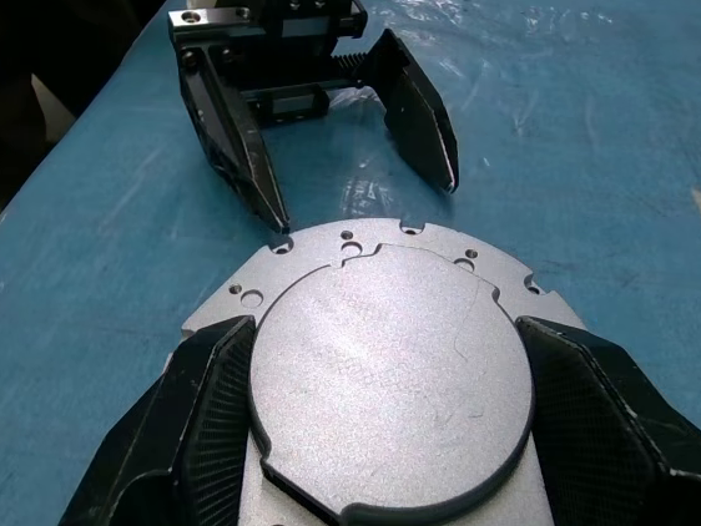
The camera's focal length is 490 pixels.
Say the depth of point (91, 347).
[1] 5.4 inches
[2] 10.7 inches
1
Say the depth of point (595, 186).
[1] 7.5 inches
[2] 4.3 inches
1
Say the depth of point (564, 378).
[1] 3.2 inches
[2] 4.8 inches
[3] 7.1 inches
[4] 10.7 inches
1
Say the depth of point (403, 151).
[1] 4.2 inches
[2] 7.9 inches
2
